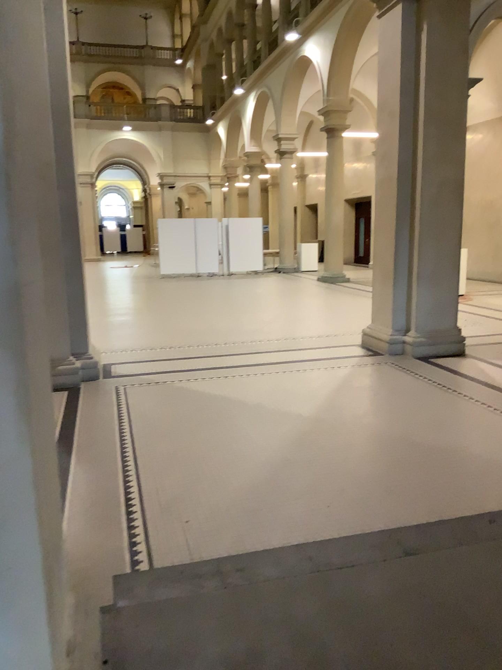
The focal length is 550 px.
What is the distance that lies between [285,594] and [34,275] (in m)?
1.74

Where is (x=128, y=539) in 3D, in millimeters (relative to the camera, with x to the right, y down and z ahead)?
(-604, 1047, 2744)

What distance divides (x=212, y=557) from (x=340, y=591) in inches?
24.0

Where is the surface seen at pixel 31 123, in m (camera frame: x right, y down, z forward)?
(-0.50, -0.46, 1.26)

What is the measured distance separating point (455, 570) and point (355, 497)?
736 mm

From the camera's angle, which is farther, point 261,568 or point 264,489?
point 264,489

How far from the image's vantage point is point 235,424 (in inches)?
171

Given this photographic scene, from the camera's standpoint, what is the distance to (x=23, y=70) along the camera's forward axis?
1.22 meters

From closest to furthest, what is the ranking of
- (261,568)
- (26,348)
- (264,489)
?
(26,348) → (261,568) → (264,489)

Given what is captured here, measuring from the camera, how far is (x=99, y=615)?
2.22 meters

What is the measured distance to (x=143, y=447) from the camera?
3.88m

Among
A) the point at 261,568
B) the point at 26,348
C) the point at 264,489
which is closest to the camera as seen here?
the point at 26,348

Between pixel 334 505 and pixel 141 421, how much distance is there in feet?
6.48

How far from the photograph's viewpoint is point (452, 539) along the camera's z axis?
8.89 ft

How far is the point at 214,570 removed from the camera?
2479mm

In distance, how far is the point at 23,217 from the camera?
4.14 ft

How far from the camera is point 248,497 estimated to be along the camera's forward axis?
3.13m

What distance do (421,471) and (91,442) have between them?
7.50 ft

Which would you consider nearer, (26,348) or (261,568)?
(26,348)

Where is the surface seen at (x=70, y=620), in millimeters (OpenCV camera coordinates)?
(-572, 932, 1766)

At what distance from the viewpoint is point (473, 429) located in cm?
417

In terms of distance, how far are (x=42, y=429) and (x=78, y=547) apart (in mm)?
1471
